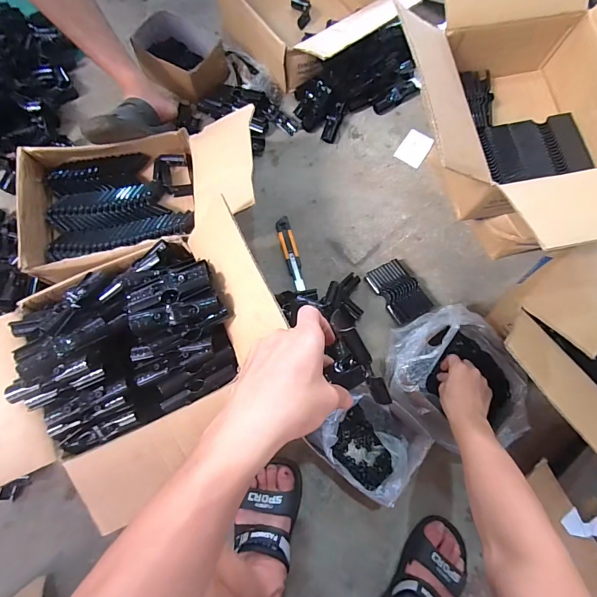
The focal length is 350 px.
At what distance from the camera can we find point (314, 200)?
832 millimetres

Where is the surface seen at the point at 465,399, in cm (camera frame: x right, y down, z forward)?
(26.5, 15.9, 55.8)

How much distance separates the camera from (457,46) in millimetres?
648

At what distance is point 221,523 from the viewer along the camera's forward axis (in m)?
0.225

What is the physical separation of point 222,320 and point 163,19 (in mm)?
843

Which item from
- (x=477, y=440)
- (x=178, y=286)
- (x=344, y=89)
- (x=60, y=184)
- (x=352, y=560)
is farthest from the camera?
(x=344, y=89)

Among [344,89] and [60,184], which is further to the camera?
[344,89]

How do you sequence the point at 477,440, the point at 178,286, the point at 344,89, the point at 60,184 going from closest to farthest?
the point at 477,440 < the point at 178,286 < the point at 60,184 < the point at 344,89

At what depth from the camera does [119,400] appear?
559 millimetres

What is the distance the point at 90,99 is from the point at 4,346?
26.89 inches

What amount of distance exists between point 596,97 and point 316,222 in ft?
1.868

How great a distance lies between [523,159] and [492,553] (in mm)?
672

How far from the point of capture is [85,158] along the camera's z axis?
2.490 ft

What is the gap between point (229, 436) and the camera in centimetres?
23.5

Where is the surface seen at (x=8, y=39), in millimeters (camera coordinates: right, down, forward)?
(-718, -642, 873)

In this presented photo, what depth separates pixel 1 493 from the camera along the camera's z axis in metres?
0.640

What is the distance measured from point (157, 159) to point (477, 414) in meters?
0.799

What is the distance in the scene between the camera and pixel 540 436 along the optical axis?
0.675 metres

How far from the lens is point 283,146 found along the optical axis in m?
0.871

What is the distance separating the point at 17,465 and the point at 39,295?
0.911ft

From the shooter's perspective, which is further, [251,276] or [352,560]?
[352,560]

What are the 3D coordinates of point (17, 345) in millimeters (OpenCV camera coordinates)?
(-465, 78, 584)

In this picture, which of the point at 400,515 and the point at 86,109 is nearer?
the point at 400,515
